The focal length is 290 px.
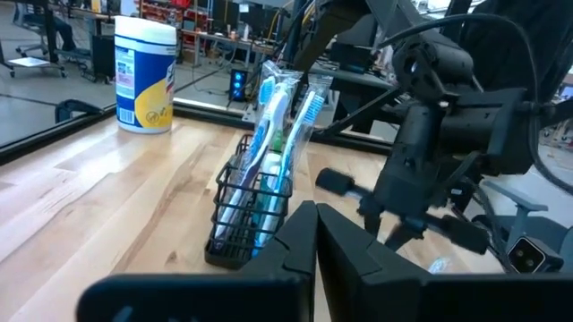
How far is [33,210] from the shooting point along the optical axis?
34.8 cm

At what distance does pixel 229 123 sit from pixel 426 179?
59.5cm

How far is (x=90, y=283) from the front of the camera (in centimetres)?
28.1

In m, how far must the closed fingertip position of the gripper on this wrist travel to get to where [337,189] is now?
0.241

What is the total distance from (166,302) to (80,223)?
1.292 ft

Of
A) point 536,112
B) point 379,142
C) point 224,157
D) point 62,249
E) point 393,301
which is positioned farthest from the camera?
point 379,142

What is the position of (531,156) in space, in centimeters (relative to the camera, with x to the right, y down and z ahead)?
(20.7, -0.7, 24.5)

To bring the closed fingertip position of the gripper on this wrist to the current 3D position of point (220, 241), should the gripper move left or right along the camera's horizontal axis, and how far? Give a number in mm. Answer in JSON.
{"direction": "left", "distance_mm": 87}

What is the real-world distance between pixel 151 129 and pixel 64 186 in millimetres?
245

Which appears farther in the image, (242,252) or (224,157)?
(224,157)

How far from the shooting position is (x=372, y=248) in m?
0.070

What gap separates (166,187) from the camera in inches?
17.73

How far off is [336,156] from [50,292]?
59.1 cm

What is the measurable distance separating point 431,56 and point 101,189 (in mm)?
453

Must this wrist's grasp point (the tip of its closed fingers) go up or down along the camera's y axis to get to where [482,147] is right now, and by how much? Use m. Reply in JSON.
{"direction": "up", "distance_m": 0.034}

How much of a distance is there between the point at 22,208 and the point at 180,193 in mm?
183

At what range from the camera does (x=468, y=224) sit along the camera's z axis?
0.993 feet

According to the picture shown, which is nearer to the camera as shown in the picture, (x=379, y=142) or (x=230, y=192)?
(x=230, y=192)

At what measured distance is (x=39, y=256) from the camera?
29.6cm

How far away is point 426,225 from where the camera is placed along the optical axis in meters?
0.304

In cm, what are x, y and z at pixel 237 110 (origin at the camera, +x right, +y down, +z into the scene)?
(-15.2, -15.9, 85.8)

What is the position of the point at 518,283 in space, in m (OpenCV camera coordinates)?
(0.028, 0.015, 0.035)

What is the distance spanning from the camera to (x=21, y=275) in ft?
0.901

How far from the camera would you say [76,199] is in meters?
0.381

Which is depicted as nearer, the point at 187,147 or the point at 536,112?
the point at 536,112

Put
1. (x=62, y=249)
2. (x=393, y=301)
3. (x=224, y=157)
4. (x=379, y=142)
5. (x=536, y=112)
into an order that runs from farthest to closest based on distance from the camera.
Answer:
(x=379, y=142) → (x=224, y=157) → (x=62, y=249) → (x=536, y=112) → (x=393, y=301)

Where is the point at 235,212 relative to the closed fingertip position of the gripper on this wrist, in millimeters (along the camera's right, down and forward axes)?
(-68, 33, 203)
